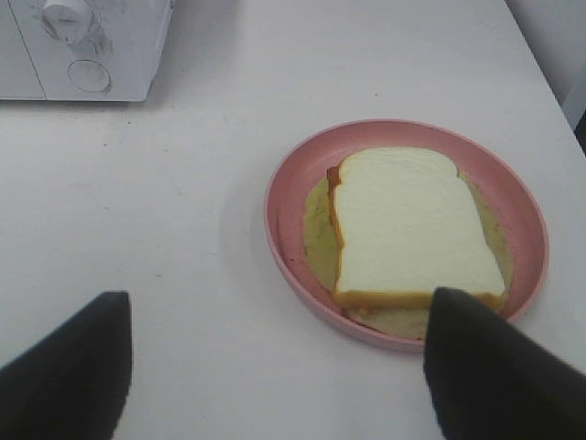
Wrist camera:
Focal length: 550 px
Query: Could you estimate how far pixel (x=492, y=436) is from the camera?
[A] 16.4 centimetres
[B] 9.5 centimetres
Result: B
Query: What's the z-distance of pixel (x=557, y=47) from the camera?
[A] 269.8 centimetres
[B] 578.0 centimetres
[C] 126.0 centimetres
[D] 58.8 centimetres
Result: D
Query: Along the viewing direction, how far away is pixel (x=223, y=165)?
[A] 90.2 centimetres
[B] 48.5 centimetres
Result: B
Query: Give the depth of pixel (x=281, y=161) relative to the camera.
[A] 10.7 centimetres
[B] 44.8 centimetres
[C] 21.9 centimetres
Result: B
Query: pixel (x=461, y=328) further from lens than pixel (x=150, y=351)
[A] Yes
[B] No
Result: B
